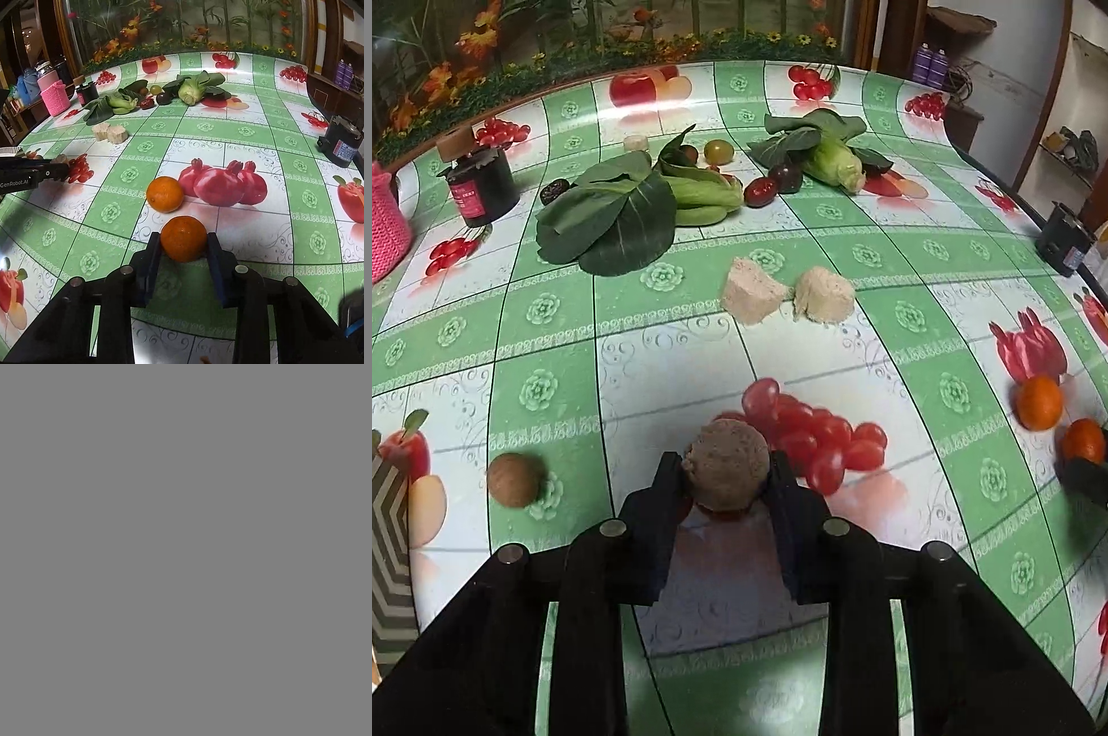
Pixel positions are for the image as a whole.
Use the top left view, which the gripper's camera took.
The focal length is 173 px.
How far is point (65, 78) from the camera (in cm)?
94.3
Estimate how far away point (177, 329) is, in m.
0.09
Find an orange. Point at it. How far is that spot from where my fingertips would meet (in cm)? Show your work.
Where the fingertips would meet: at (184, 240), depth ≈ 12.9 cm
Orange: at (184, 238), depth ≈ 10.4 cm
Forward = object depth − fingertip depth = 10.4 − 12.9 = -2.5 cm
Right of the fingertips ≈ 0.0 cm
Down from the fingertips ≈ -0.8 cm
Distance = √(forward² + right² + down²) = √((-2.5)² + 0.0² + (-0.8)²) = 2.6 cm
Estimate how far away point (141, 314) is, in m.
0.10
